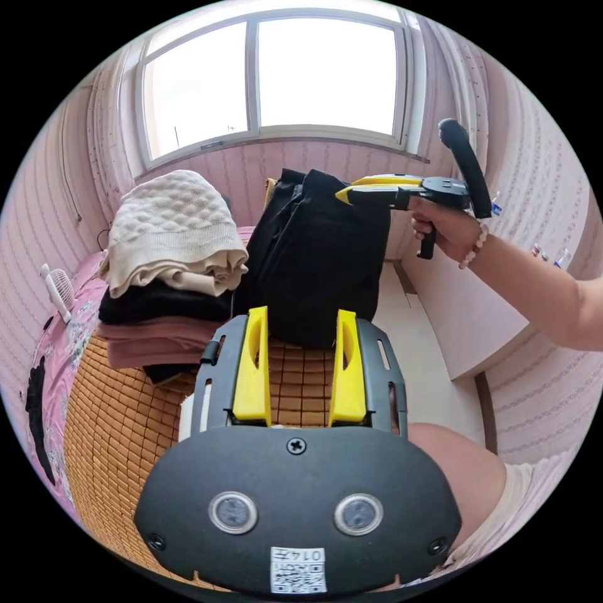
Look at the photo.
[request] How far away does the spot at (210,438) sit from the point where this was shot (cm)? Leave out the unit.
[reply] 4.4
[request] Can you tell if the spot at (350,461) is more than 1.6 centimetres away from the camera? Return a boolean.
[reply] True
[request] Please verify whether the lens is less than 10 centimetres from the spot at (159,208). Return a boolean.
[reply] False
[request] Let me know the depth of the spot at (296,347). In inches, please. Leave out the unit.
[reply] 15.0
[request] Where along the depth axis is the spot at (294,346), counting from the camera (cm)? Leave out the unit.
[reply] 38.0
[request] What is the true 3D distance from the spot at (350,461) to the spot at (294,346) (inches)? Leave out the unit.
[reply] 13.5
